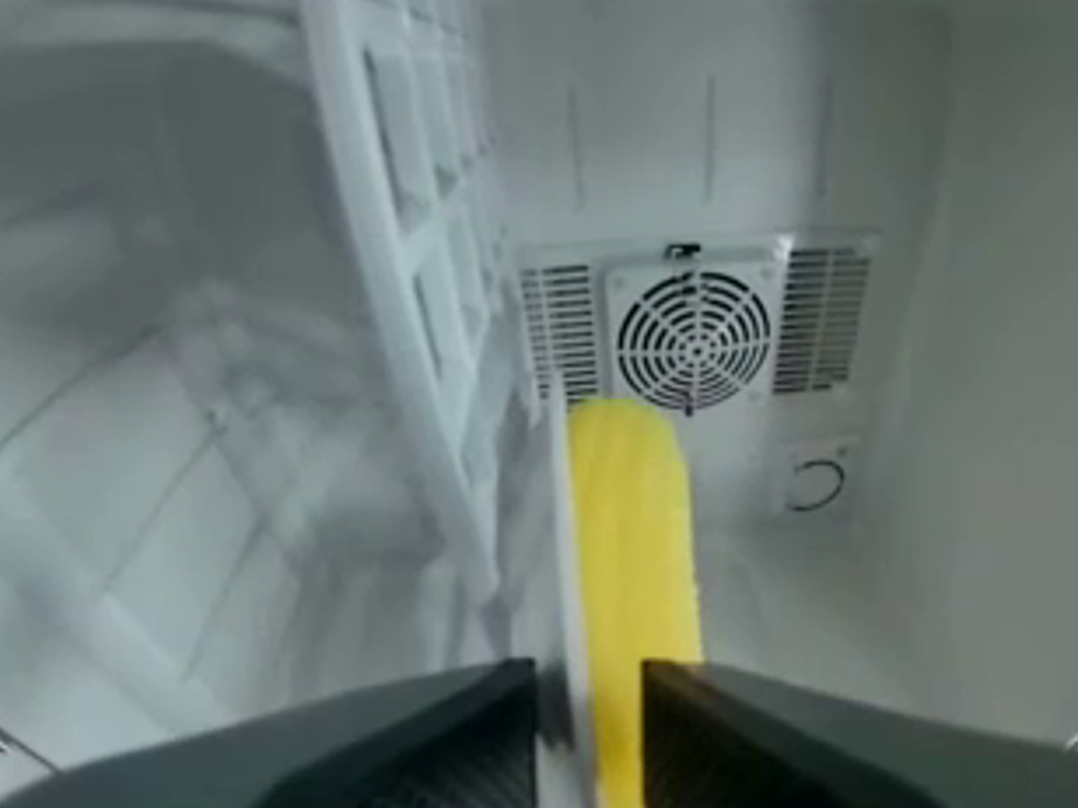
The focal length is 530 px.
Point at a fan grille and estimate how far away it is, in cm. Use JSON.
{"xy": [698, 334], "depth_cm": 26.1}
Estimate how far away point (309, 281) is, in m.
0.236
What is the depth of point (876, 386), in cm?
30.2
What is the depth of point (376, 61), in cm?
7.2
